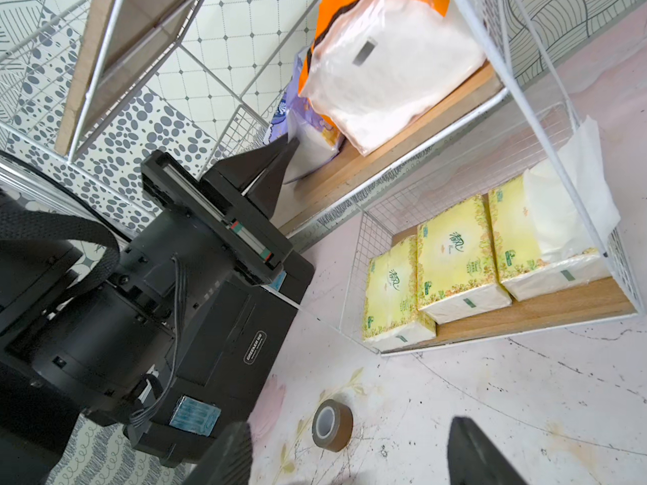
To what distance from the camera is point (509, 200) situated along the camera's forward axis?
1.168 feet

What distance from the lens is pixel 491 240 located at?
357 millimetres

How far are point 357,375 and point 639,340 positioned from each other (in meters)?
0.330

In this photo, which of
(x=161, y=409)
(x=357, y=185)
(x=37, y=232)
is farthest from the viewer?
(x=161, y=409)

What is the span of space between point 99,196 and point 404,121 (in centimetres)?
86.0

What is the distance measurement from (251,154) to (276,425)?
1.614ft

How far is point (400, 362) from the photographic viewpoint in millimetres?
447

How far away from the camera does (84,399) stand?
18.0 cm

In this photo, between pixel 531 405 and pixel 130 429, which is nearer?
pixel 531 405

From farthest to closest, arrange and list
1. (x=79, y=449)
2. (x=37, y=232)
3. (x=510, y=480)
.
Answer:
1. (x=79, y=449)
2. (x=37, y=232)
3. (x=510, y=480)

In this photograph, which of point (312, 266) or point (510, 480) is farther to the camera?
point (312, 266)

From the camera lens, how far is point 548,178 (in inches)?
12.76

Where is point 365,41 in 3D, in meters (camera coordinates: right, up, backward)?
(0.021, 0.089, -0.160)

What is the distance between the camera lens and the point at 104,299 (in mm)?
190

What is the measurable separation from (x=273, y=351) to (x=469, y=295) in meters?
0.449

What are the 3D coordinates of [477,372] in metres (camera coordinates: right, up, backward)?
(0.169, -0.132, -0.358)

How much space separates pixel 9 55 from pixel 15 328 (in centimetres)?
61.0

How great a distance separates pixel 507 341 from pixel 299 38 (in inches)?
19.88

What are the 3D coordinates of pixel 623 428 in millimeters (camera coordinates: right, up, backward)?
(234, -135, -248)

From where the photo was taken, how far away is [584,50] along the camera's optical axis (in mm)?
462

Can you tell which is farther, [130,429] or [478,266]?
[130,429]

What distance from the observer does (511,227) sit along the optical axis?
33.7 centimetres

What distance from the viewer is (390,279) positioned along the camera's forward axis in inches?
17.60
